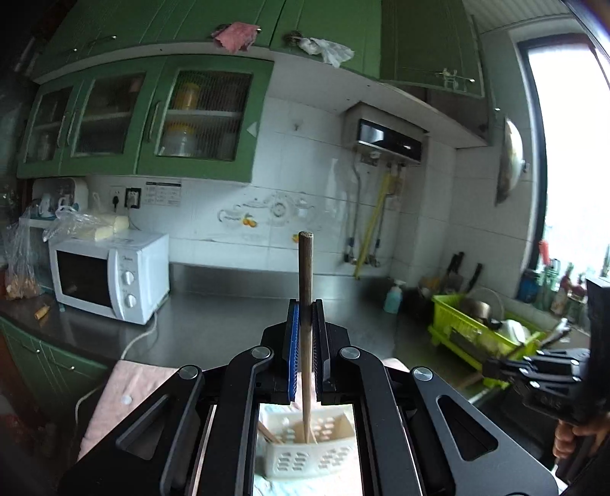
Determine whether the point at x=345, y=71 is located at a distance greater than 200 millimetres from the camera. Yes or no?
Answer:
Yes
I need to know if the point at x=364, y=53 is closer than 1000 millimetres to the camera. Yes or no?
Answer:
Yes
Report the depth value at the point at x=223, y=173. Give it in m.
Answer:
Around 0.615 metres
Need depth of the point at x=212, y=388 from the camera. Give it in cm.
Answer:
Around 6.9 centimetres
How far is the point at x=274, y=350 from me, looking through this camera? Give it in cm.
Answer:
Around 8.6 centimetres
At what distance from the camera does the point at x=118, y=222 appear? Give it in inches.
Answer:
Around 26.7 inches
